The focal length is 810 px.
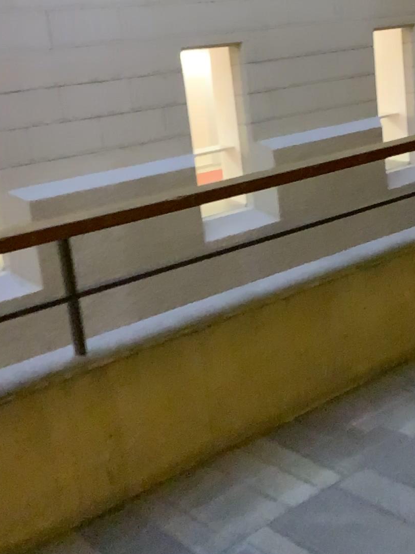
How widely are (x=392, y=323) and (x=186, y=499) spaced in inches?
50.7

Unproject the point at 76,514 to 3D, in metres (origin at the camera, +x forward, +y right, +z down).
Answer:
(2.63, -0.41, 0.74)

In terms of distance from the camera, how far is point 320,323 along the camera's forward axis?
3.20 metres

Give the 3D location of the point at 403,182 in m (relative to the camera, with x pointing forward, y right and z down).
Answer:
(3.64, 0.89, -0.43)

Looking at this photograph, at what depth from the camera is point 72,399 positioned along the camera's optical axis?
2.58 metres

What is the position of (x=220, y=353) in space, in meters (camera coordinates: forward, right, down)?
(2.92, 0.05, 0.27)

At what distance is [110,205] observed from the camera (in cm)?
268

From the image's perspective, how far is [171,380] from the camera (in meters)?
2.81

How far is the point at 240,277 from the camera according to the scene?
320 cm

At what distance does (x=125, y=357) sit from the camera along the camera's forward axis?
2687mm

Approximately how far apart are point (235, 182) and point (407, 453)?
1109 millimetres

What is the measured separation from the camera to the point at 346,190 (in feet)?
11.2

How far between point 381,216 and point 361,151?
0.47 metres

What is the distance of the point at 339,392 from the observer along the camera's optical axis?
3289 mm

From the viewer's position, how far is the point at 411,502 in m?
2.46
